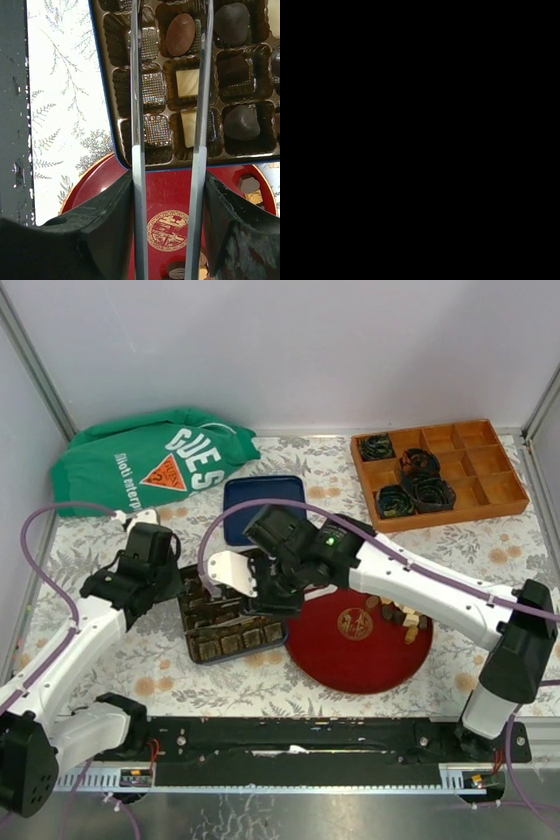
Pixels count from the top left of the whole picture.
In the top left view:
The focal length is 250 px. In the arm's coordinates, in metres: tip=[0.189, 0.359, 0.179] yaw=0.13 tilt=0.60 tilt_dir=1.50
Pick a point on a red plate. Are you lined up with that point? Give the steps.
Red plate: pixel (166, 189)
Where the gripper would land if it went straight down: (152, 118)
Gap right in the image ≈ 0.014 m
Gap up in the image ≈ -0.098 m
Image right, in the arm's axes = (cos(yaw), sin(yaw)) = (cos(0.13), sin(0.13)) = (0.992, 0.130)
Image up, in the arm's axes = (-sin(yaw), cos(yaw)) = (-0.130, 0.992)
Move = gap right * image right + gap up * image up = 0.014 * (0.992, 0.130) + (-0.098) * (-0.130, 0.992) = (0.027, -0.095) m
Goal = tip + move = (0.189, 0.359) + (0.027, -0.095) = (0.216, 0.264) m
Length of the move = sqrt(0.027^2 + (-0.095)^2) = 0.099 m
Lined up (within 0.02 m)? 0.099 >= 0.02, so no
